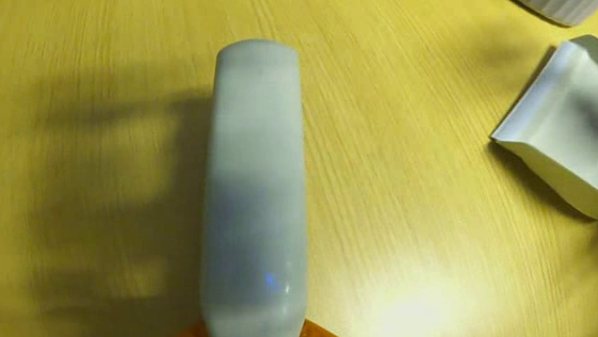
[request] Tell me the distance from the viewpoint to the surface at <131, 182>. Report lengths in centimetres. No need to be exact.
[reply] Roughly 19 centimetres.
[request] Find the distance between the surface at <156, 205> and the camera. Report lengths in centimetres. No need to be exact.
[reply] Looks like 19 centimetres.
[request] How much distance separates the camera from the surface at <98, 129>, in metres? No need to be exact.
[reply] The surface at <98, 129> sits about 0.20 metres away.
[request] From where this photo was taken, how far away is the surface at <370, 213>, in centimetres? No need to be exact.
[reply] The surface at <370, 213> sits about 21 centimetres away.
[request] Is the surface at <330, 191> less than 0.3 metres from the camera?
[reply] Yes
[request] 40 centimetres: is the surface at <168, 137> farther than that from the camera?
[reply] No
